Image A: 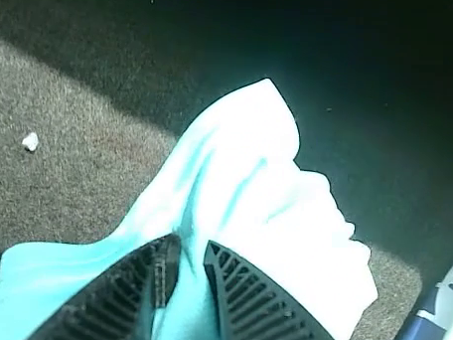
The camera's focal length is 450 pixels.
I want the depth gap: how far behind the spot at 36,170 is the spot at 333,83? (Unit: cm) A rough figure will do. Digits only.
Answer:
4
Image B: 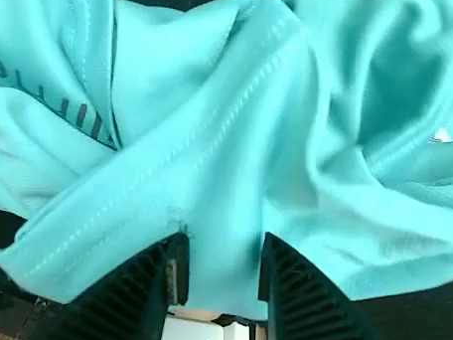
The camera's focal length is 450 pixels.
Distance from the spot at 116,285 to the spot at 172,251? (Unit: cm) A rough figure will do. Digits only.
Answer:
2
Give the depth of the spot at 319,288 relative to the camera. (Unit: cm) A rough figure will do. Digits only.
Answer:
11
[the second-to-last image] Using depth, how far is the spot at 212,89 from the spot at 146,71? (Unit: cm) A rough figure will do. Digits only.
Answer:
4
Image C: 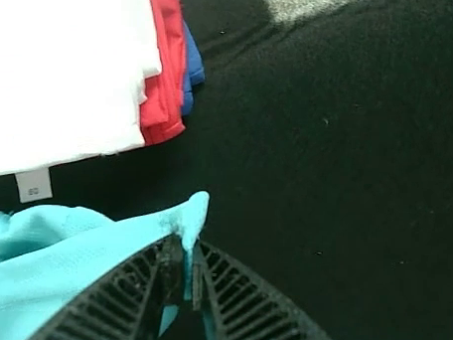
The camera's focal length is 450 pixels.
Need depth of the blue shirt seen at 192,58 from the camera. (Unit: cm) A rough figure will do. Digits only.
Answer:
26
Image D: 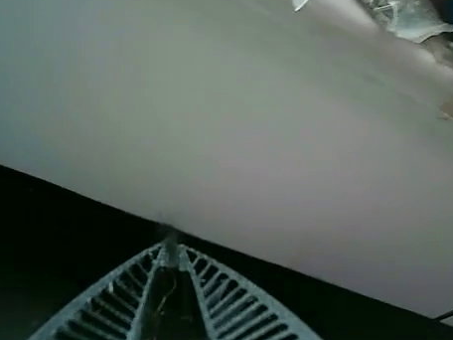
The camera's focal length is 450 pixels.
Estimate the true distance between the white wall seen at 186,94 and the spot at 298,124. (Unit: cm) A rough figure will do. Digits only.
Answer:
10
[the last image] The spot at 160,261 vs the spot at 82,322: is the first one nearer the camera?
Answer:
No.
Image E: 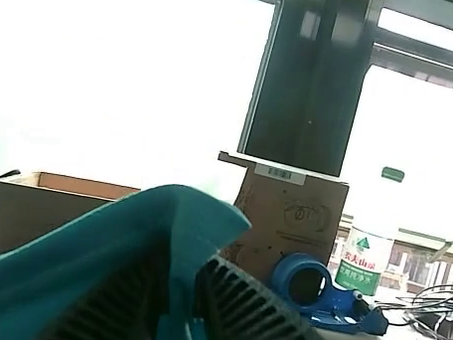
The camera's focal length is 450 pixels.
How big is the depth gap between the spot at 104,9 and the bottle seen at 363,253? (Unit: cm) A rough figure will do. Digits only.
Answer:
16
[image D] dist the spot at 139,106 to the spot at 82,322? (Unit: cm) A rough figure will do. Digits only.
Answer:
31
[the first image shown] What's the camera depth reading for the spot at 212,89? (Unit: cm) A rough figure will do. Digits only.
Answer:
27
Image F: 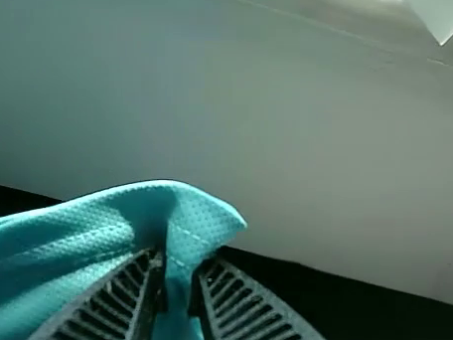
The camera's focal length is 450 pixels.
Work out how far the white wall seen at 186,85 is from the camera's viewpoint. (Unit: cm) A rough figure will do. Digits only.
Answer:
35
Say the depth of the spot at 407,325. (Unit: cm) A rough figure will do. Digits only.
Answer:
44
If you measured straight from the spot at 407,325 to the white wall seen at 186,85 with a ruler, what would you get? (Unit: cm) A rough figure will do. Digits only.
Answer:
31
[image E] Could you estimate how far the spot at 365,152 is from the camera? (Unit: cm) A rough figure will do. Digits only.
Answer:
98
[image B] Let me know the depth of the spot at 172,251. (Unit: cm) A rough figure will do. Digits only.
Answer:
13
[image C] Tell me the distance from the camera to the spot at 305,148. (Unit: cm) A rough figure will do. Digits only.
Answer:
28
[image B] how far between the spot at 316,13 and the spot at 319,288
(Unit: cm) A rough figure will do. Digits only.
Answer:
9
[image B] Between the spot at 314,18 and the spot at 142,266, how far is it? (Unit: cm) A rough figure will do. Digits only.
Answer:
10
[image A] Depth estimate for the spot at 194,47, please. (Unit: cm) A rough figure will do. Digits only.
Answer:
28
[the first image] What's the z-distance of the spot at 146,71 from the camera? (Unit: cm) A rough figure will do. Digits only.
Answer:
27
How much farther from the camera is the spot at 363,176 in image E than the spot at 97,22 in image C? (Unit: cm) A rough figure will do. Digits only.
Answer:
79
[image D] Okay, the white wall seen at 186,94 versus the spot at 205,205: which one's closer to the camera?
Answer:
white wall seen at 186,94
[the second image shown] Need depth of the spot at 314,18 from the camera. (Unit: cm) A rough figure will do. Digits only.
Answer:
15
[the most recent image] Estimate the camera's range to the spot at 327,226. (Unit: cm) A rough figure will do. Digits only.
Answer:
44
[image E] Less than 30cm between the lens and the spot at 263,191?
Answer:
No.
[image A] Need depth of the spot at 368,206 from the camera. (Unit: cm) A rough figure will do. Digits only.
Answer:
28
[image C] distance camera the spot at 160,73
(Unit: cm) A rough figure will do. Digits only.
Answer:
21
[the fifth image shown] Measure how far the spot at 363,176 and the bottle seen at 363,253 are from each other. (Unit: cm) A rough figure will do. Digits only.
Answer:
30
